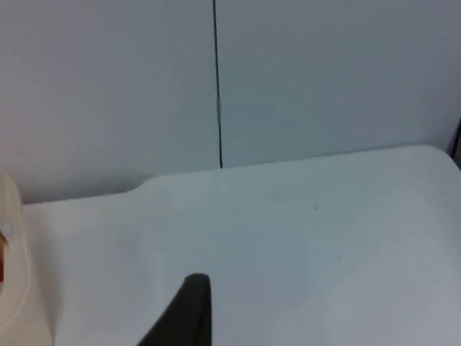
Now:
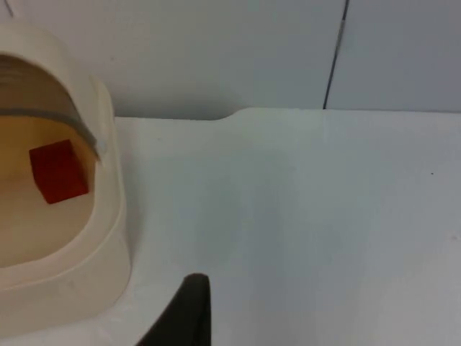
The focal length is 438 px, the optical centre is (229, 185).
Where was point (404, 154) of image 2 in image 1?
[291, 196]
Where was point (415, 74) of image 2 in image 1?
[286, 130]
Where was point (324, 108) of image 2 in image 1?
[221, 167]
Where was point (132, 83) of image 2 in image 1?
[40, 170]
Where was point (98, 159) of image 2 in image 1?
[6, 242]
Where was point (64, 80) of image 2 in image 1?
out of view
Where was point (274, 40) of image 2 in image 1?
[163, 117]
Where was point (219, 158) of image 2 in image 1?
[130, 226]
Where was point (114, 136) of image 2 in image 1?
[20, 220]
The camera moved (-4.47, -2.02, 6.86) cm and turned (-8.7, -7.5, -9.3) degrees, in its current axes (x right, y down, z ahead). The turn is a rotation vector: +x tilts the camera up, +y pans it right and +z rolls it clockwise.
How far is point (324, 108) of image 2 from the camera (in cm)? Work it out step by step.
Match in image 1: (221, 167)
Lens distortion: small
Corrected for the turn = (221, 167) rotated by (8.7, 7.5, 9.3) degrees = (287, 103)
Disparity in x = 287 - 324 = -37 px
Pixels from centre = 287 - 229 = 58 px
Depth = (focal length · move right - pixels from centre · move ahead) / disparity = (438 · (-4.47) - 58 · 6.86) / (-37) = (-1957.86 - 397.88) / (-37) = -2355.74 / (-37) = 63.7 cm
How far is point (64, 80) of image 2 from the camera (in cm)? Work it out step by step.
Match in image 1: out of view, so can't triangulate
Depth by eye ≈ 34.7 cm
